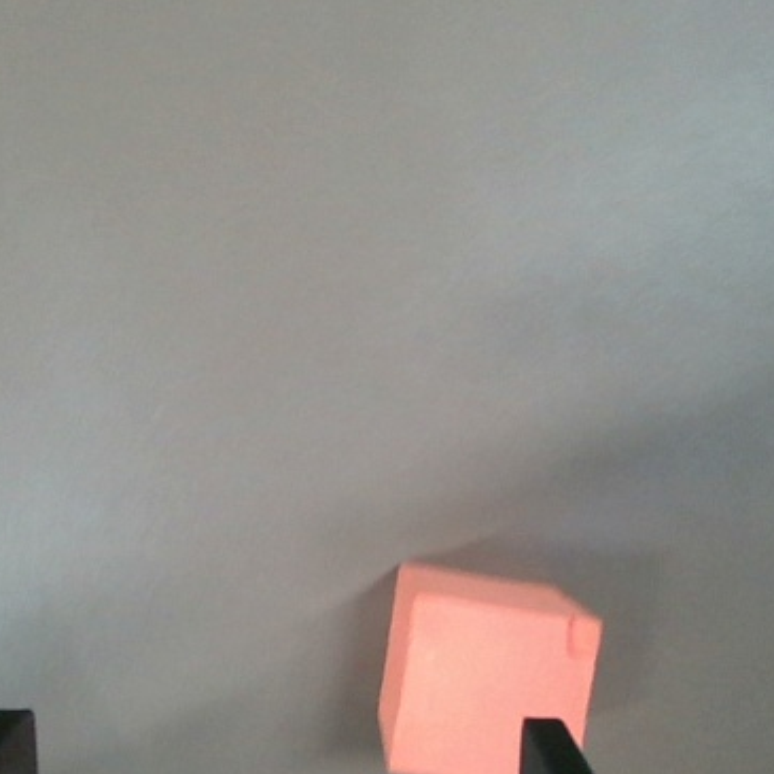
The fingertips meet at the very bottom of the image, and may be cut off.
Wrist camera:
What's the left-right separation from the fingertips to the orange block?
A: right: 0.061 metres
B: left: 0.061 metres
A
In gripper-forward terms, how far away is the orange block from the tips?
A: 0.204 metres
B: 0.102 metres
C: 0.406 metres
D: 0.051 metres
B
